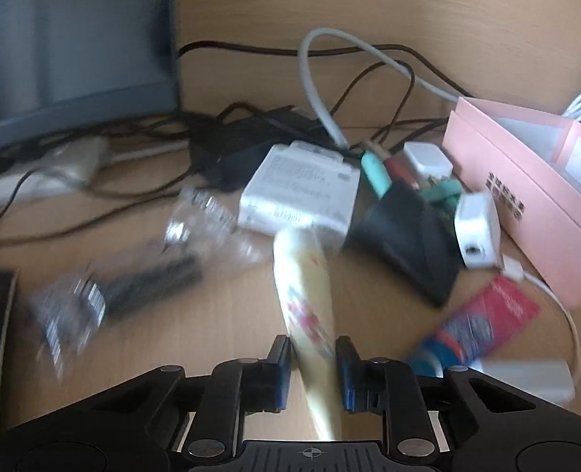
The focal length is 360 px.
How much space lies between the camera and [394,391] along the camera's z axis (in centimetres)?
7.9

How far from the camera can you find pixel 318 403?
0.12 metres

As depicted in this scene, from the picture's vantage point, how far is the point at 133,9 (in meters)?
0.14

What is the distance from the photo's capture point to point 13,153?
25.7 centimetres

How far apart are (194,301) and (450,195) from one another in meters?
0.19

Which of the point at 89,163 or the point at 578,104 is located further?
the point at 578,104

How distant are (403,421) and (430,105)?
36.1cm

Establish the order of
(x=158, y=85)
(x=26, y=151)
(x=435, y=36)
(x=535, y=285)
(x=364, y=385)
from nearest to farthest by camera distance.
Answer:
(x=364, y=385) < (x=158, y=85) < (x=535, y=285) < (x=26, y=151) < (x=435, y=36)

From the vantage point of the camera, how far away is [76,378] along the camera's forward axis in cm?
15.1

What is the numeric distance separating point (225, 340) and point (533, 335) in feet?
0.59

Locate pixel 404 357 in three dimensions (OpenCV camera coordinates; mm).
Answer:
(58, 62, 168)

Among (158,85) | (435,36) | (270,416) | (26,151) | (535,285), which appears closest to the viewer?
(270,416)

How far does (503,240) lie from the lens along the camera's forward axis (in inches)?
9.47

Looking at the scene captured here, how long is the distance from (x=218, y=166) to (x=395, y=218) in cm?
13.4

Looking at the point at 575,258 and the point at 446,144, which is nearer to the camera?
the point at 575,258

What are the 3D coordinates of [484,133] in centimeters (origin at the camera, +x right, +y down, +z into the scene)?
(15.8, -8.8, 25.6)

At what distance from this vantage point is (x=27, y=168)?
256mm

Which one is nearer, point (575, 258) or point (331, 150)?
point (575, 258)

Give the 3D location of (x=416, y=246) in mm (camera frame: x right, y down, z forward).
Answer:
(70, 5, 190)

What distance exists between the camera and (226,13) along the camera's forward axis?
269 millimetres

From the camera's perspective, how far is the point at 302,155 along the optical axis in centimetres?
25.5

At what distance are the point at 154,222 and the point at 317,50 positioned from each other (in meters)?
0.20

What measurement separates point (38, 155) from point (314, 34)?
0.27m
